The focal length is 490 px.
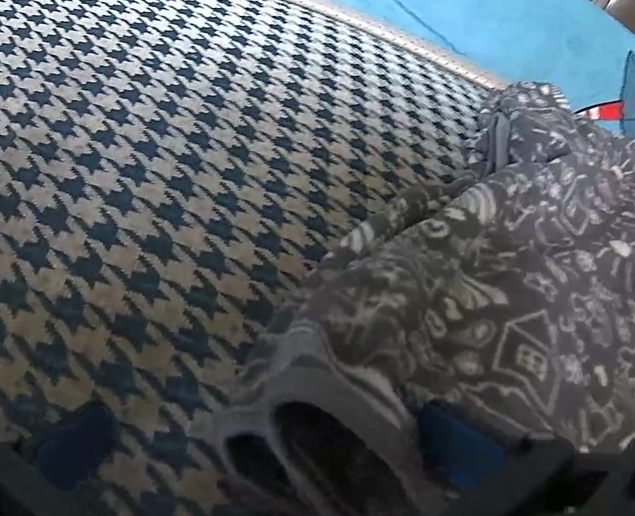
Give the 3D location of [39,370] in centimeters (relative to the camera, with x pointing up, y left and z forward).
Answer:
(-3.8, 9.5, 14.6)

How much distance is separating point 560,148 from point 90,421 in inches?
13.17

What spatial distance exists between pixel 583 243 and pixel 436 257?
5.56 inches

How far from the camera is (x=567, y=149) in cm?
32.1

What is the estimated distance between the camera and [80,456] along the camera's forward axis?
0.330ft

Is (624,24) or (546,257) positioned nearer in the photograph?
(546,257)

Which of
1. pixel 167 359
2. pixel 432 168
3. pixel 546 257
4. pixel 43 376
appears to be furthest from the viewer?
pixel 432 168

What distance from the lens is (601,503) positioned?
0.065 metres

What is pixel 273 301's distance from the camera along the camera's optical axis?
0.210 metres

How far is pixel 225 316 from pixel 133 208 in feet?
0.224

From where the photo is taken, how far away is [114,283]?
18.3 cm

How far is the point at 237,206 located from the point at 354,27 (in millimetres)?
320

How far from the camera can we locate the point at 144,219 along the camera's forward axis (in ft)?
0.692

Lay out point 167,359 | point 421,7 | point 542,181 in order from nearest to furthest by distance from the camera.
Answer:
point 167,359 < point 542,181 < point 421,7

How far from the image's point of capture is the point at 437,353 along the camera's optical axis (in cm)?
18.7

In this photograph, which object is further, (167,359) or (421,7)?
(421,7)

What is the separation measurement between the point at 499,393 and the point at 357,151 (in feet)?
0.624

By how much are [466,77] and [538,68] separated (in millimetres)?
116

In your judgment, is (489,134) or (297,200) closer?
(297,200)

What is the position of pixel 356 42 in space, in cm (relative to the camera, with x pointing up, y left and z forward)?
(20.3, -3.9, 43.2)

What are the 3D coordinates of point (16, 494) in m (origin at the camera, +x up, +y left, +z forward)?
(-0.037, 0.048, 0.061)

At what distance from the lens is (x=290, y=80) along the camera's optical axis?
13.47 inches

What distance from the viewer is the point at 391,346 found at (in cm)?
17.1
